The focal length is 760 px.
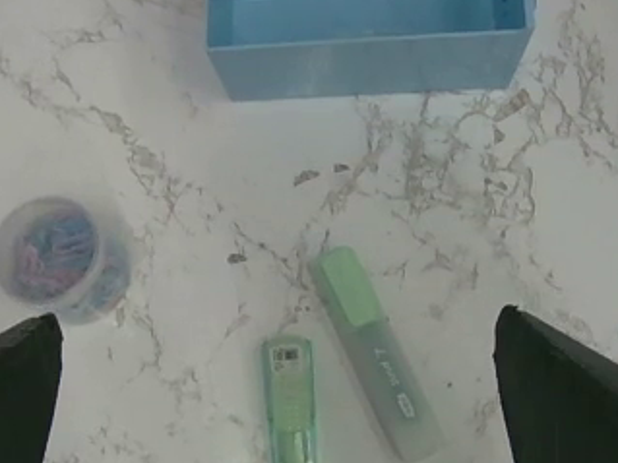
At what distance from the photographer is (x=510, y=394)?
139 millimetres

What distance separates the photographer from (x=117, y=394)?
410 mm

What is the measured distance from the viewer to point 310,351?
0.402m

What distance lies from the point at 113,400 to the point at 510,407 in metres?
0.311

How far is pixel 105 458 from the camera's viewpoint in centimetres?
40.0

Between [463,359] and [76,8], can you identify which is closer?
[463,359]

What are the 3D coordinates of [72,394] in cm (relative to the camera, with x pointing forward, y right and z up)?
(41.2, -13.0, -8.9)

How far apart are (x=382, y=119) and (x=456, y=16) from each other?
0.258 feet

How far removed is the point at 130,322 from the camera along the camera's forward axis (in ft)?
1.382

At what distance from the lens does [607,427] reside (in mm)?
98

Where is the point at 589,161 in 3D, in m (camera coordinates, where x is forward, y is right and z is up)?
(0.431, 0.157, 0.039)

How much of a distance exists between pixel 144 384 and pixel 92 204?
11.2 cm

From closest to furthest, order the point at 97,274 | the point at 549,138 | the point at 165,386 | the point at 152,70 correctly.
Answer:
1. the point at 97,274
2. the point at 165,386
3. the point at 549,138
4. the point at 152,70

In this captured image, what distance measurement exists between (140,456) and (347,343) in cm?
12.5

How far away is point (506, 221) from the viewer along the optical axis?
1.390ft

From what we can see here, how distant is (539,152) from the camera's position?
1.426ft

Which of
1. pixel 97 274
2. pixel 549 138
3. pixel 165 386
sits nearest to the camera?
pixel 97 274

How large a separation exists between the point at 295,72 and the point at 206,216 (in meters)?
0.096

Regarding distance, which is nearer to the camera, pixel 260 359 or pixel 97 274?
pixel 97 274

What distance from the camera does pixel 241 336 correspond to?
415mm

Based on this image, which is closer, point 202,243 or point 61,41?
point 202,243

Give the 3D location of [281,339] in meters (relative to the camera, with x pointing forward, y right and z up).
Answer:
(0.401, -0.015, -0.057)

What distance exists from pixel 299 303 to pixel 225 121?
0.121 meters
